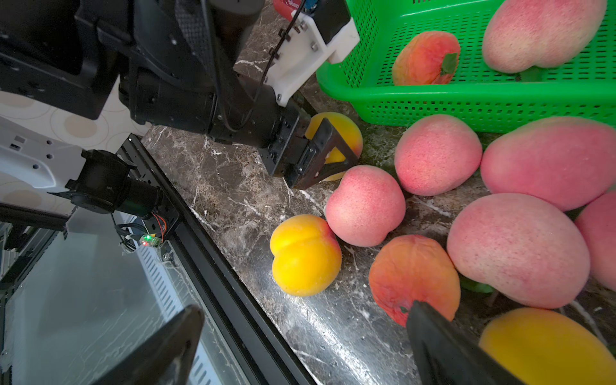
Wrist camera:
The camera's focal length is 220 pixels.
Q: Camera-wise, the spot at (502, 320) or the spot at (88, 318), which is closer?
A: the spot at (502, 320)
Q: Camera-wise, the spot at (144, 337) or the spot at (397, 74), which is closer?
A: the spot at (397, 74)
Q: Camera-wise, the spot at (519, 261) or the spot at (157, 240), which is closer?
A: the spot at (519, 261)
Q: In this image, is the spot at (285, 333) over 60 centimetres away from the camera? Reply YES or NO.
A: NO
Q: Please determine how far apart the spot at (502, 320) and the spot at (397, 74) are. (in cm)
A: about 25.1 centimetres
